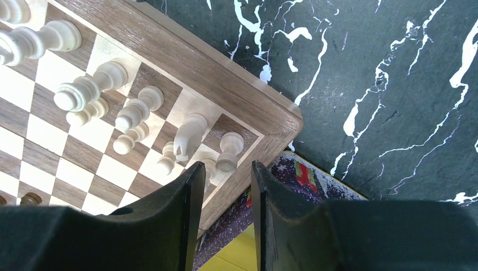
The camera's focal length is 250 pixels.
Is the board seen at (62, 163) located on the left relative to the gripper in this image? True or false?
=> True
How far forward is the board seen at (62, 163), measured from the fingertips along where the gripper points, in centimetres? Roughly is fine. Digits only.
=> 4
